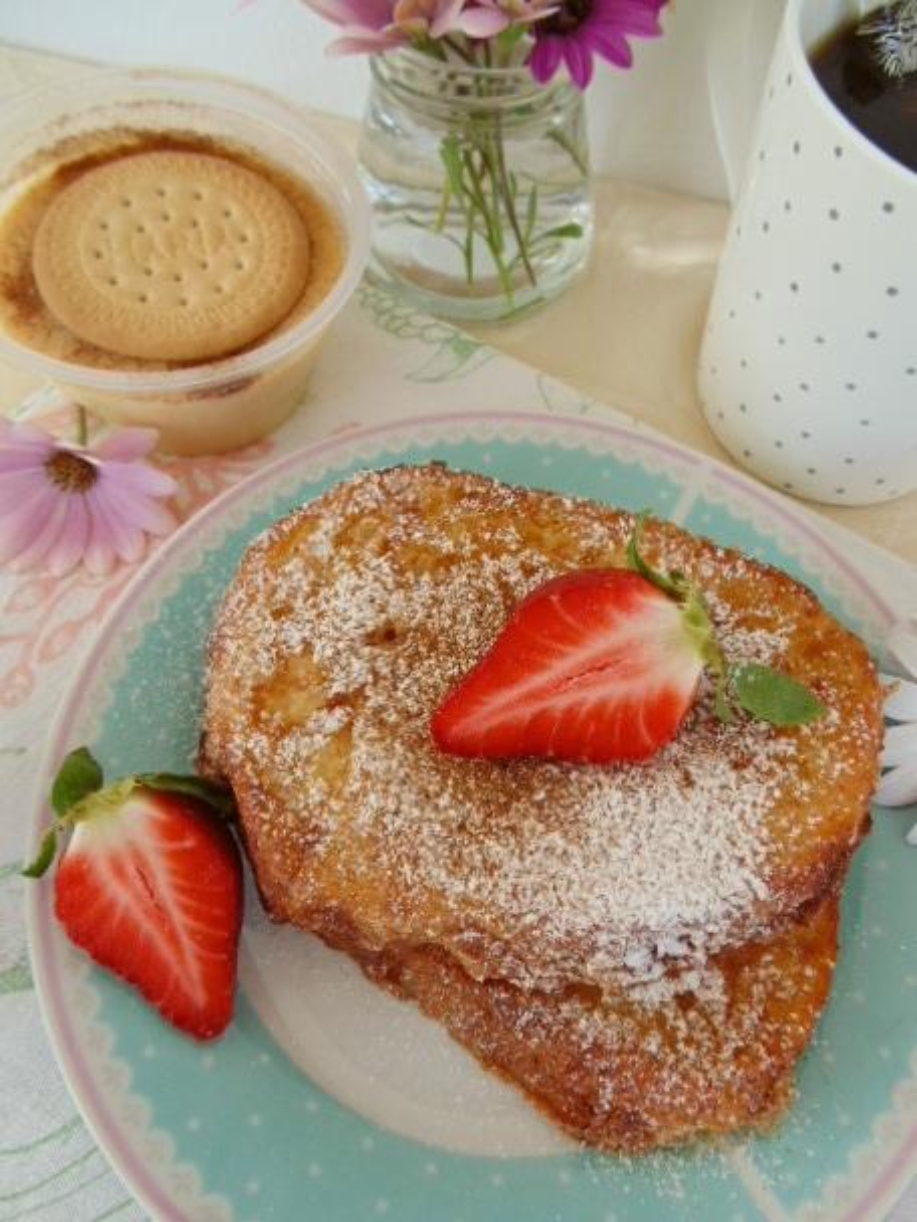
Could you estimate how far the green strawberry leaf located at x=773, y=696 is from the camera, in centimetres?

36.3 cm

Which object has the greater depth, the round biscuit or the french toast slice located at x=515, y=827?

The round biscuit

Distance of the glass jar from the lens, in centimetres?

44.3 cm

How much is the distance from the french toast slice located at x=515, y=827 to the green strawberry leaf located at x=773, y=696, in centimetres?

5.4 cm

